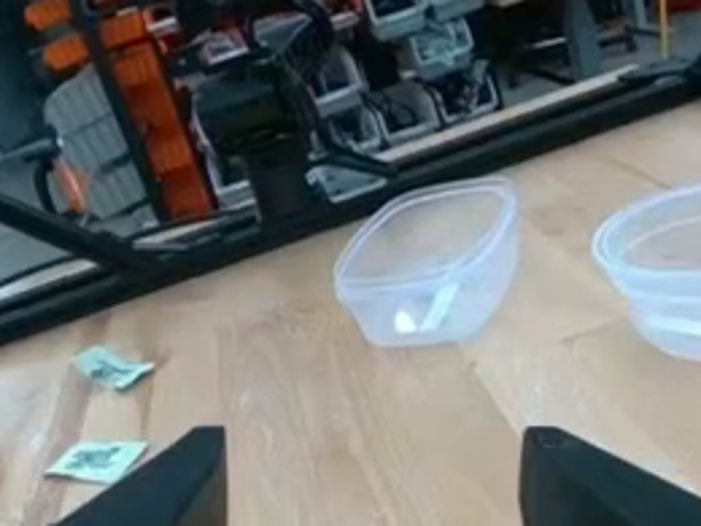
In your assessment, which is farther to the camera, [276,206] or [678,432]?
[276,206]

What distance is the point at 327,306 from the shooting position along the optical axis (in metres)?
0.601

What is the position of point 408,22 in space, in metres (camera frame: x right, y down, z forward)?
(0.137, -0.590, 2.213)

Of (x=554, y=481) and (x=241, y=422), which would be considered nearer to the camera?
(x=554, y=481)

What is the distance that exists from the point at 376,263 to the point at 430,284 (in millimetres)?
154

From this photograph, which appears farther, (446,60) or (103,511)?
(446,60)

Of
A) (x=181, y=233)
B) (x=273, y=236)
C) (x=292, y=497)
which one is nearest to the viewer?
(x=292, y=497)

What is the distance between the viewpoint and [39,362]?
0.671 meters

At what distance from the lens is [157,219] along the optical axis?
9.044ft

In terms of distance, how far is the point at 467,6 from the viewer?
223.5 cm

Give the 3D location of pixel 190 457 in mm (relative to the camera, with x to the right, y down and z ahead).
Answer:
(-17, 21, 92)

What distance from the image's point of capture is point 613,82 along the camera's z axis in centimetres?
83.1

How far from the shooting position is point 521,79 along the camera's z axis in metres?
4.113

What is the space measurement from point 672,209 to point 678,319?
0.079 meters

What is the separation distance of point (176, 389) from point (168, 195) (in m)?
2.226

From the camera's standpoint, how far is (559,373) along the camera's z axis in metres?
0.437

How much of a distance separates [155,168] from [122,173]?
0.181 meters

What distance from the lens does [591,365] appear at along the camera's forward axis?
1.430 feet

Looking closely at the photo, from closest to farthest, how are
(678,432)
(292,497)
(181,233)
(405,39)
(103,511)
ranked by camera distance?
1. (103,511)
2. (678,432)
3. (292,497)
4. (181,233)
5. (405,39)

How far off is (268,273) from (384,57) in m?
1.804

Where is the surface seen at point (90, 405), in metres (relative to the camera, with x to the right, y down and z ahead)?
(-0.174, 0.095, 0.568)

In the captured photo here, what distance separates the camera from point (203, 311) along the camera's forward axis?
0.661 m

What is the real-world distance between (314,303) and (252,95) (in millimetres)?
190
